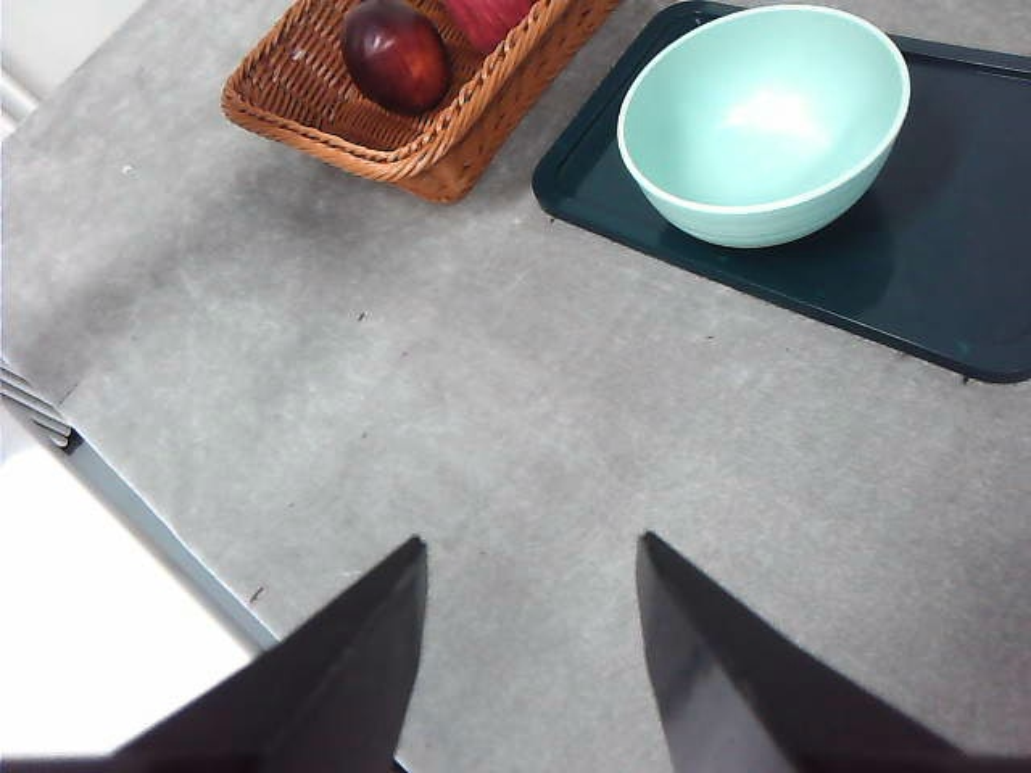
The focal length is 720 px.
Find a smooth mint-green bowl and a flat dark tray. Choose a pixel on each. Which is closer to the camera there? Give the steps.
Smooth mint-green bowl: pixel (757, 121), depth ≈ 37.0 cm
Flat dark tray: pixel (949, 272), depth ≈ 30.9 cm
Comparison: 30.9 < 37.0
Closer to the camera: flat dark tray
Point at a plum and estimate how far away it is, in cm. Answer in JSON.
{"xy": [395, 53], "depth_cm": 42.7}
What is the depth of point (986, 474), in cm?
27.2
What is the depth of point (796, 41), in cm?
34.0
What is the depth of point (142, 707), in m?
0.35
